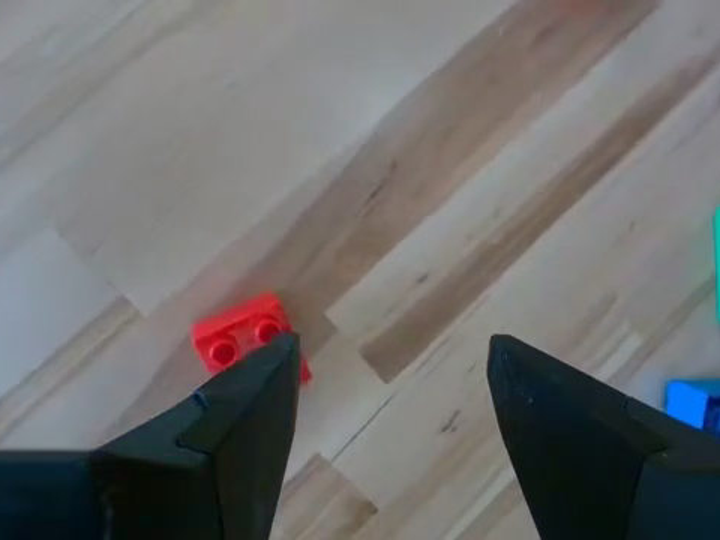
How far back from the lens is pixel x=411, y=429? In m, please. 0.214 metres
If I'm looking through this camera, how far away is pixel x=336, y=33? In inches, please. 7.0 inches
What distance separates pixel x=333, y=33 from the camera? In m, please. 0.177 metres
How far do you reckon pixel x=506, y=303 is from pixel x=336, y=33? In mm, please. 133 millimetres
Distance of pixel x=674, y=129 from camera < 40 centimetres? Yep
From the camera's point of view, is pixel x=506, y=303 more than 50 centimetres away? Nope
